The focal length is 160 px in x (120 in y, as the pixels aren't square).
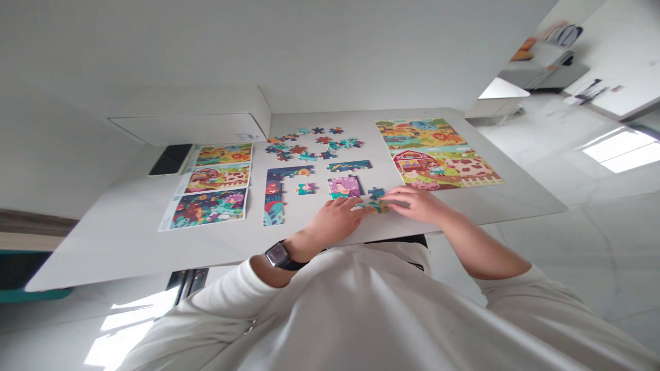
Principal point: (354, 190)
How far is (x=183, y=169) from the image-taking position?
48.6 cm

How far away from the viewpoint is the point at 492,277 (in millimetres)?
311

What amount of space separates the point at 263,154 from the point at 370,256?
515 mm

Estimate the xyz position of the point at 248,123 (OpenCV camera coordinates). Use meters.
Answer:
(-0.338, -0.283, 0.517)

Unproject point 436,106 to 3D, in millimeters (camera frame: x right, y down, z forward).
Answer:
(392, -533, 775)

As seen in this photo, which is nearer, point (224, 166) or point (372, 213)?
point (372, 213)

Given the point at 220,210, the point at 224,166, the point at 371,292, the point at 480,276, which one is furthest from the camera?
the point at 224,166

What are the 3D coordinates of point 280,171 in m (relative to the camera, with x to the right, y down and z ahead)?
(-0.224, -0.076, 0.490)

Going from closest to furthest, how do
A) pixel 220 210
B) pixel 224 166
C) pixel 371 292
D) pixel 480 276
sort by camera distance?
pixel 371 292 < pixel 480 276 < pixel 220 210 < pixel 224 166

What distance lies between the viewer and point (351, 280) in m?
0.31

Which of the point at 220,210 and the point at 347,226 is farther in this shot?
the point at 220,210

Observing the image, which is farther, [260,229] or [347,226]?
[260,229]

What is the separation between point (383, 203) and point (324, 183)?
183 mm

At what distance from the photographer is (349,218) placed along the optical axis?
12.72 inches

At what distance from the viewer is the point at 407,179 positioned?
1.616ft

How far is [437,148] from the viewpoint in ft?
1.93

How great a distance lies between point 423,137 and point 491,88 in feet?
5.87

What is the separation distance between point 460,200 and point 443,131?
416mm

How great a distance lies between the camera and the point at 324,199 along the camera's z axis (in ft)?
1.44

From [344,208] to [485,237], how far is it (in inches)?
11.37

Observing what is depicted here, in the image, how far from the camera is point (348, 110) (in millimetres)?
737

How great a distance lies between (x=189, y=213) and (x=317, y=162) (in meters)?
0.37

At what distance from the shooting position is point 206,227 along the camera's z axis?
0.38 meters
